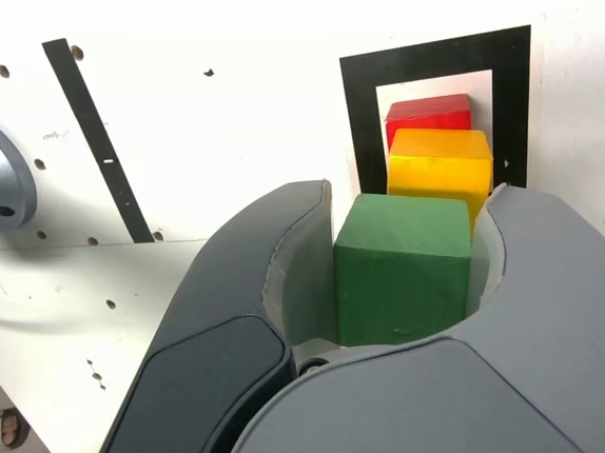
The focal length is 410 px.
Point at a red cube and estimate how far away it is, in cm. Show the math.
Pixel: (429, 112)
Opposite edges: (386, 128), (469, 106)
Size in pixels = √((469 - 386)² + (128 - 106)²) = 86 px
Physical size ≈ 4.1 cm
Distance from the camera = focal length × physical size / size in pixels = 410 × 4.1 / 86 = 19.5 cm
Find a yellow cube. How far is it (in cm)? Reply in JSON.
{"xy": [438, 166], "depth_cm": 16.1}
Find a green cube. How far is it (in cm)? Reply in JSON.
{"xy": [401, 267], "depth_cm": 11.8}
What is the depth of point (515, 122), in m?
0.223
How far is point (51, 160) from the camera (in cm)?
30.6
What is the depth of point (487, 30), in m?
0.205
